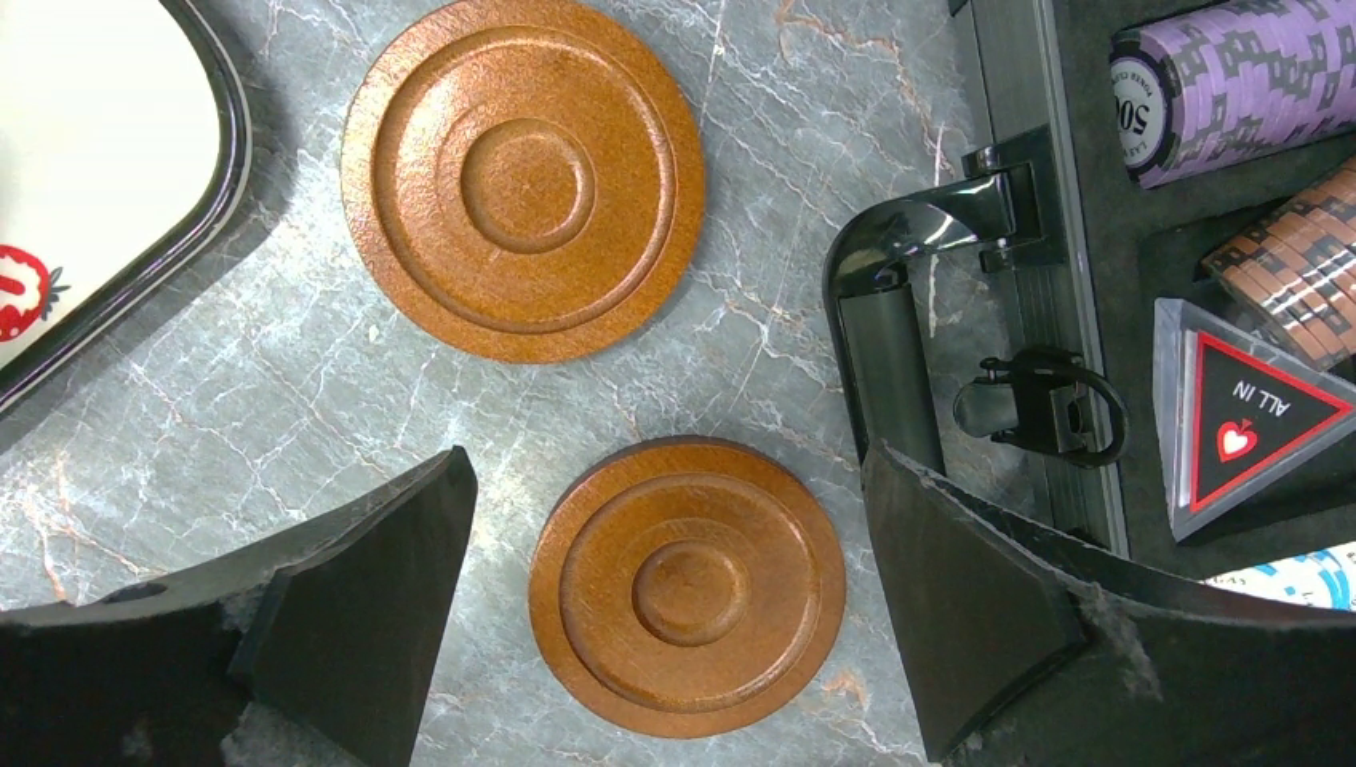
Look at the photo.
Looking at the coaster at (688,587), how wide is it? A rough figure will do.
Answer: Roughly 108 mm.
